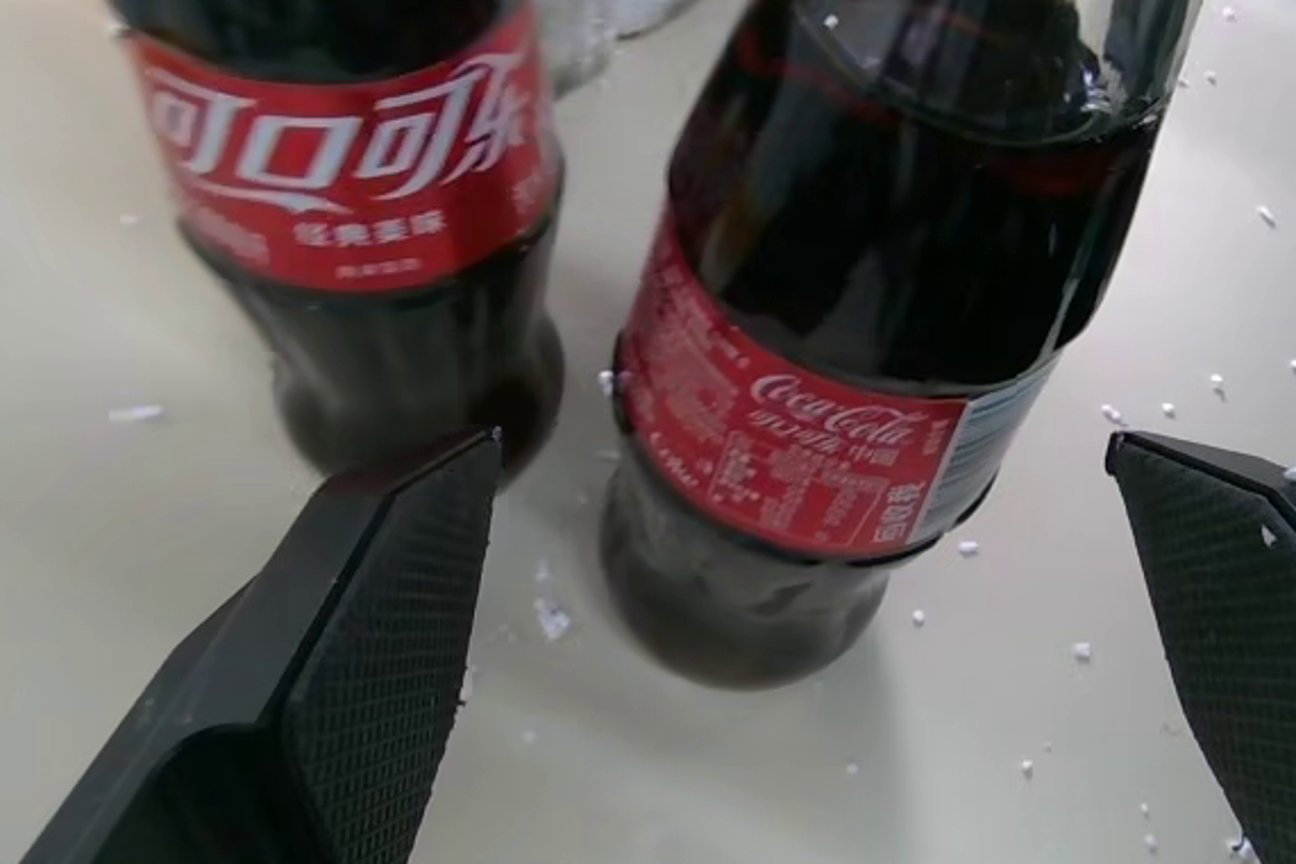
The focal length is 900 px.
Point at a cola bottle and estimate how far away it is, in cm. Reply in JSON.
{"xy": [321, 1], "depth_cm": 9.2}
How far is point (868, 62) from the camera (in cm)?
8.3
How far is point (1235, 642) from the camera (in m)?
0.078
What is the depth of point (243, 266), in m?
0.117
